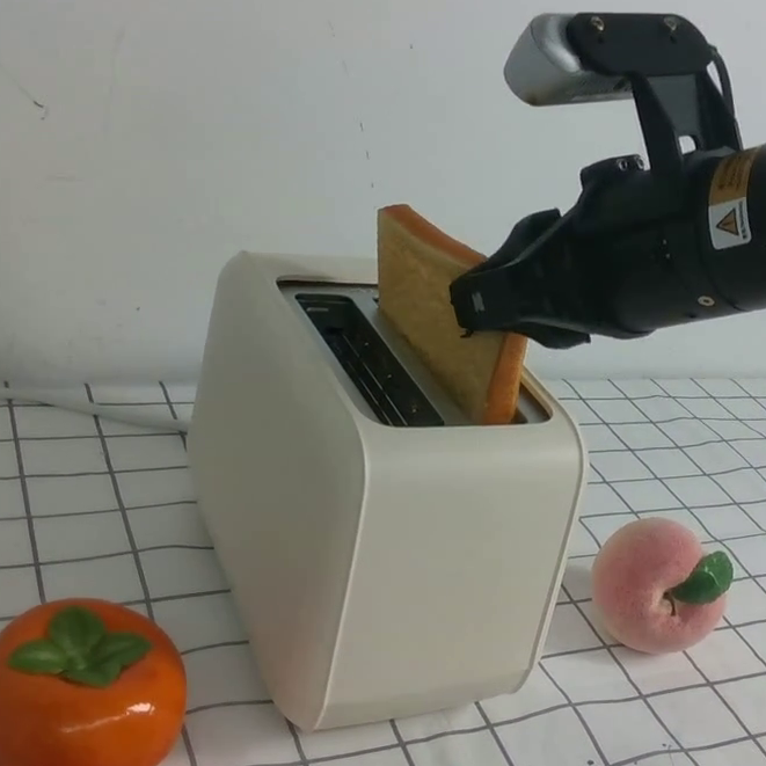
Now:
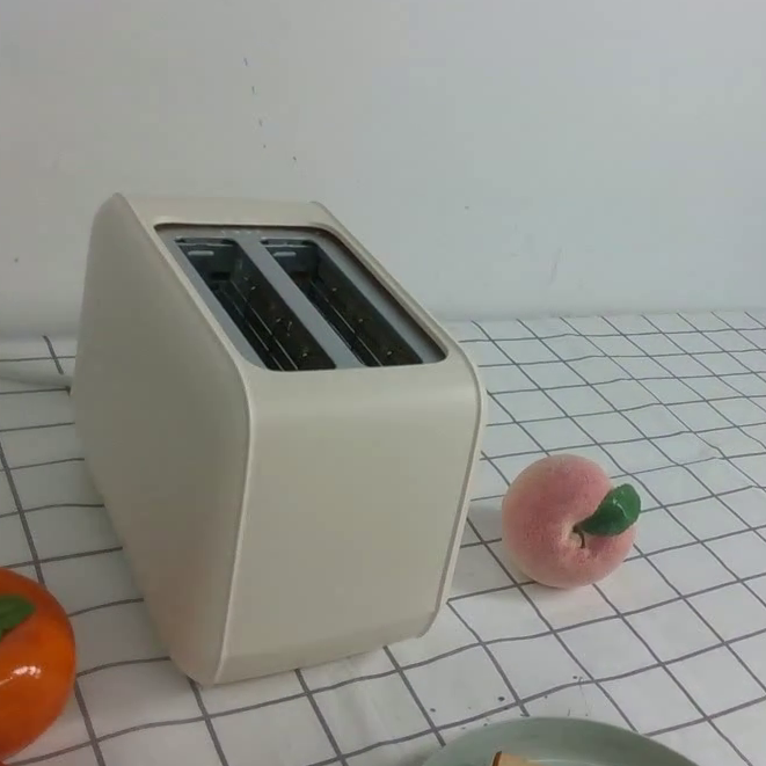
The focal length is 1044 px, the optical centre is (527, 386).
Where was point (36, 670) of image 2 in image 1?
[150, 707]
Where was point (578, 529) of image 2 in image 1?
[669, 595]
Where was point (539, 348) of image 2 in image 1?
[629, 408]
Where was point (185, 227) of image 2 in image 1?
[306, 284]
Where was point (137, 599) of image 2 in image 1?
[243, 642]
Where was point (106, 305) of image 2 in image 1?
[225, 356]
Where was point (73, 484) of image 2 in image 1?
[185, 527]
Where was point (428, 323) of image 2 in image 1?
[533, 384]
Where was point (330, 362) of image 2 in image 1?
[439, 418]
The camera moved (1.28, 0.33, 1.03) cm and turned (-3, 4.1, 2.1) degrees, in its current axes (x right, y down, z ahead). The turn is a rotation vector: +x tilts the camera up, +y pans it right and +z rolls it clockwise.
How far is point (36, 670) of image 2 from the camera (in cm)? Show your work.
In image 1: (150, 707)
Lens distortion: small
With the camera's turn undone = (150, 707) rotated by (3, -4.1, -2.1) degrees = (81, 671)
Shift in x = 81 − 36 = 45 px
Pixels from centre = 81 − 527 = -446 px
Depth = (focal length × move right − pixels from centre × move ahead) ÷ shift = (1044 × 1.28 − (-446) × 1.03) ÷ 45 = (1336.32 − (-459.38)) ÷ 45 = 1795.7 ÷ 45 = 39.9 cm
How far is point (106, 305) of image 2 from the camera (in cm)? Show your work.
In image 1: (225, 356)
Lens distortion: small
With the camera's turn undone = (225, 356) rotated by (3, -4.1, -2.1) degrees = (139, 313)
Shift in x = 139 − 106 = 33 px
Pixels from centre = 139 − 527 = -388 px
Depth = (focal length × move right − pixels from centre × move ahead) ÷ shift = (1044 × 1.28 − (-388) × 1.03) ÷ 33 = (1336.32 − (-399.64)) ÷ 33 = 1735.96 ÷ 33 = 52.6 cm
